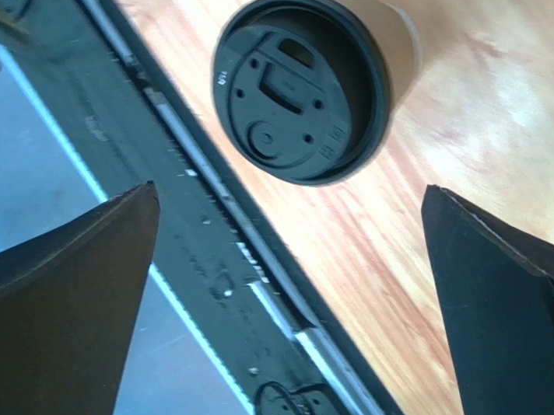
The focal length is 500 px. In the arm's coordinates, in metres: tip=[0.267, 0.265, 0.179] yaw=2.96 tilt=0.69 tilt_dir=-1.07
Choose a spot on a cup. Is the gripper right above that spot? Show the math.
Cup: pixel (318, 53)
Spot straight below the gripper: (372, 123)
Error right in the picture ≈ -0.018 m
Error up in the picture ≈ 0.030 m
Picture right, in the arm's axes = (cos(yaw), sin(yaw)) = (cos(2.96), sin(2.96)) = (-0.984, 0.181)
Picture up, in the arm's axes = (-sin(yaw), cos(yaw)) = (-0.181, -0.984)
Move = error right * picture right + error up * picture up = -0.018 * (-0.984, 0.181) + 0.030 * (-0.181, -0.984) = (0.012, -0.033) m
New position = tip + move = (0.267, 0.265) + (0.012, -0.033) = (0.279, 0.232) m
Distance to move = sqrt(0.012^2 + (-0.033)^2) = 0.035 m
Lined up (within 0.02 m)? 0.035 >= 0.02, so no
